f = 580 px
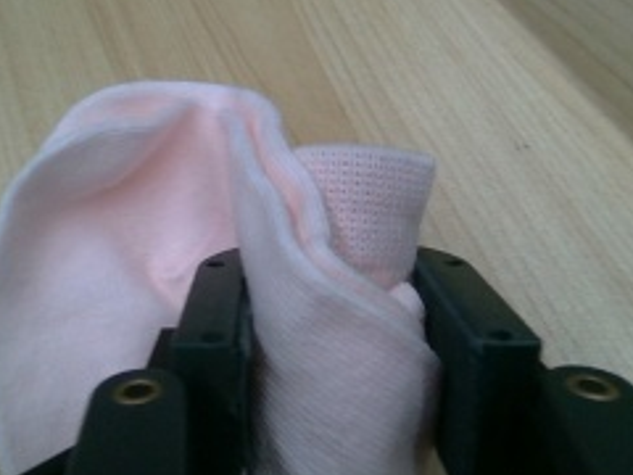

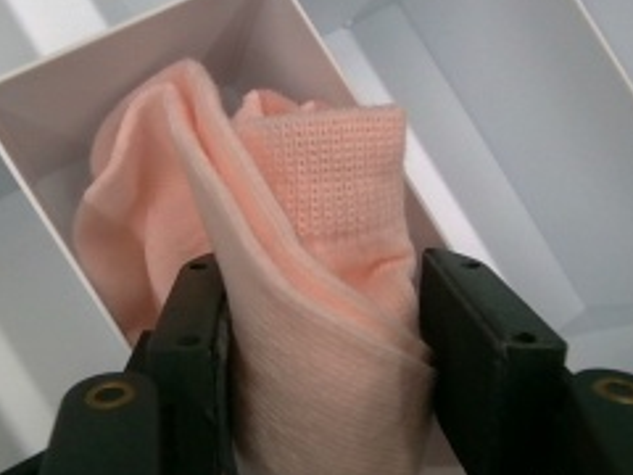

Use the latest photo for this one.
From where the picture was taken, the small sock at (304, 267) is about 7.2 centimeters away.
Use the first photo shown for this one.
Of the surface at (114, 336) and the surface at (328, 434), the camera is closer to the surface at (328, 434).
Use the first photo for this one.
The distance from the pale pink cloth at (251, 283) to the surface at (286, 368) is 1.4 centimeters.
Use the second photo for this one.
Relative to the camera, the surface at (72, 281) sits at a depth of 13.4 centimeters.
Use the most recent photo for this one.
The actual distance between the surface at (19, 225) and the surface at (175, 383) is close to 9.0 centimeters.
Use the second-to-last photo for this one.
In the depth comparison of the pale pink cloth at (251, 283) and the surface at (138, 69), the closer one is the pale pink cloth at (251, 283).
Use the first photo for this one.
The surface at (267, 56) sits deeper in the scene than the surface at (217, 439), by 8.0 centimeters.
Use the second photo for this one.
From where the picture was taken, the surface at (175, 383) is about 6.5 centimeters away.
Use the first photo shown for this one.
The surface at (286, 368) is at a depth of 7.7 centimeters.
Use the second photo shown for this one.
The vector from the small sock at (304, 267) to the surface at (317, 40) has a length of 5.5 centimeters.
